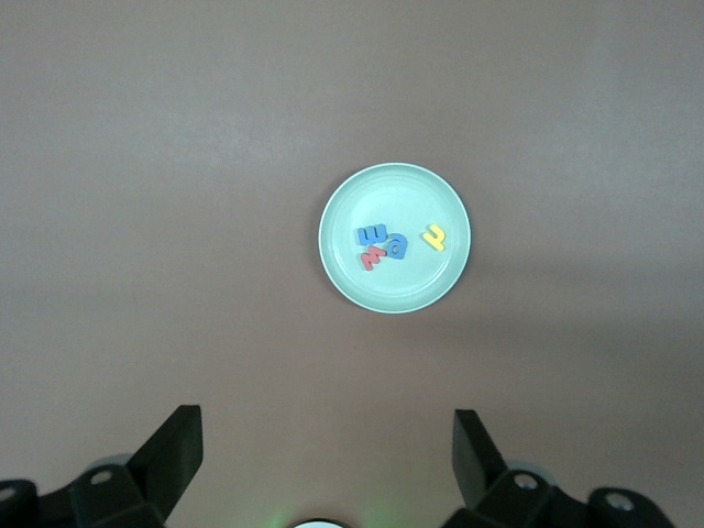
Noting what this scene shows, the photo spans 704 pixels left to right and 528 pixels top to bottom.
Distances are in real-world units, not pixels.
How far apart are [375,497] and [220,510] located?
0.245 meters

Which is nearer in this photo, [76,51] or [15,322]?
[76,51]

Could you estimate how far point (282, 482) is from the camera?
65.5cm

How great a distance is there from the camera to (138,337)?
61.7cm

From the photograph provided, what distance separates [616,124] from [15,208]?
2.696ft

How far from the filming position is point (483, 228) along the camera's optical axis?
1.912ft

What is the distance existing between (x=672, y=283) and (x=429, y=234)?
1.153 feet

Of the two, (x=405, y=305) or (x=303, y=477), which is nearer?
(x=405, y=305)

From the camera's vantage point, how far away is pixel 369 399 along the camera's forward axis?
0.629 metres

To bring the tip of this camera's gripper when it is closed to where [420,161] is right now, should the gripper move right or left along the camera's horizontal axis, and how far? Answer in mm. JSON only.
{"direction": "right", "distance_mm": 97}

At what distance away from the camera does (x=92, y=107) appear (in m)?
0.561

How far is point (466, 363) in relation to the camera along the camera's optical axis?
2.025ft

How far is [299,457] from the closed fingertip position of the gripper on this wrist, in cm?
53.8

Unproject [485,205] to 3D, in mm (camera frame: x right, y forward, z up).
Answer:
(176, 577, 86)

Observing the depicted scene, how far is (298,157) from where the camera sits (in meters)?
0.570

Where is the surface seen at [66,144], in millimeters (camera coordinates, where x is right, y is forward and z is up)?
(-390, 570, 167)

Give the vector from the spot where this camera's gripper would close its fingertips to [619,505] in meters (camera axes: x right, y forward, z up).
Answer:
(0.069, -0.070, 0.010)

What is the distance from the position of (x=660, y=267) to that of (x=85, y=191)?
0.803 m

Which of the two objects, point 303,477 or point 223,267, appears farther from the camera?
point 303,477

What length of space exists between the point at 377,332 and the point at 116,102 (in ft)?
1.543

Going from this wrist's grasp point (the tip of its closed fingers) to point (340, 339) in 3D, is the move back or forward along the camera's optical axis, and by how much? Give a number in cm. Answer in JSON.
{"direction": "forward", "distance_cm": 44.9}

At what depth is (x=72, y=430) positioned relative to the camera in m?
0.645

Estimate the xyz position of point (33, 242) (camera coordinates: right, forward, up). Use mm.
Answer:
(-453, 594, 37)

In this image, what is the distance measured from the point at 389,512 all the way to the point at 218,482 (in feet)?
0.889

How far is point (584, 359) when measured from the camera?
61.4 cm
